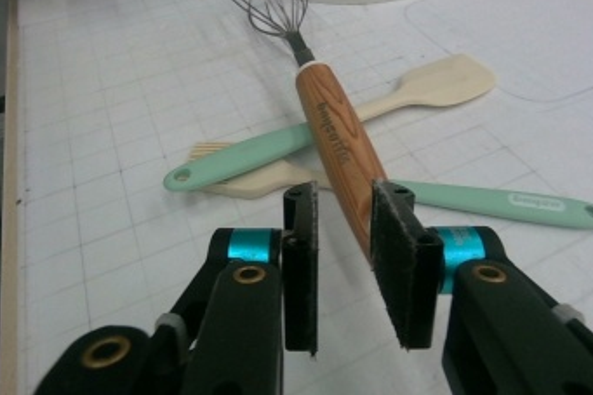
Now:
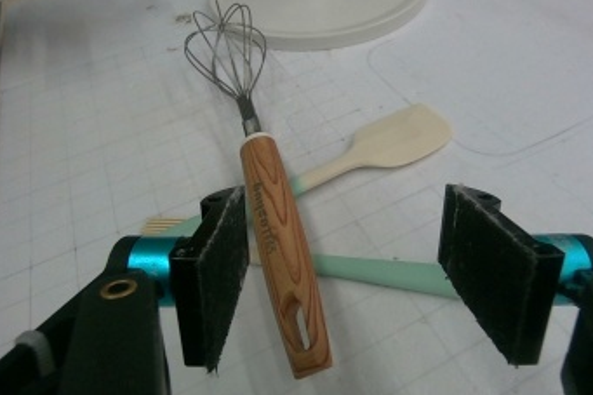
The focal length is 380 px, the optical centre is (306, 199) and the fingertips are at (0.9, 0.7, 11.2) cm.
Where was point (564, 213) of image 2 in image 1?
out of view
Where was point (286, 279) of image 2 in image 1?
[363, 185]
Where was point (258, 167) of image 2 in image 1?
[320, 89]
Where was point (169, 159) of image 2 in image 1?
[212, 93]
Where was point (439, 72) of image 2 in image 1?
[476, 28]
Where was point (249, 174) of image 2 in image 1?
[311, 96]
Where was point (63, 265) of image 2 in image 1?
[109, 185]
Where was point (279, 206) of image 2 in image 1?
[347, 122]
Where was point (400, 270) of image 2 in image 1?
[463, 193]
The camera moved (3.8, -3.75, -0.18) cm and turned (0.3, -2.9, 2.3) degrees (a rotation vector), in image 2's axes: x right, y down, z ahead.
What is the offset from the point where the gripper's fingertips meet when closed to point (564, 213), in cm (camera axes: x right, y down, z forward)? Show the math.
In image 1: out of view, so can't triangulate
Depth ≈ 19.1 cm
Right of the camera = (x − centre x) × depth / focal length = (564 − 306) × 19.1 / 380 = 13.0 cm
Down from the camera = (y − centre y) × depth / focal length = (213 − 199) × 19.1 / 380 = 0.7 cm
Offset = (right, down, depth) − fingertips = (13.0, 0.7, 19.1) − (0.9, 0.7, 11.2) = (12.1, 0.0, 7.9) cm
Between the fingers? no
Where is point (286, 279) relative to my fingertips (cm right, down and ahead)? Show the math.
In image 1: (363, 185)
Lens distortion: small
Without the rotation = (363, 185) rotated by (-0.3, 2.9, -2.3) degrees = (382, 184)
Parallax in x = 382 − 286 = 96 px
Pixels from centre = 382 − 306 = 76 px
Depth = (focal length × move right − pixels from centre × move ahead) / parallax = (380 × 3.8 − 76 × (-0.18)) / 96 = (1444 − (-13.68)) / 96 = 1457.68 / 96 = 15.2 cm
Right of the camera = (x − centre x) × depth / focal length = (286 − 306) × 15.2 / 380 = -0.8 cm
Down from the camera = (y − centre y) × depth / focal length = (279 − 199) × 15.2 / 380 = 3.2 cm
Offset = (right, down, depth) − fingertips = (-0.8, 3.2, 15.2) − (0.9, 0.7, 11.2) = (-1.7, 2.5, 4.0) cm
Between the fingers? no
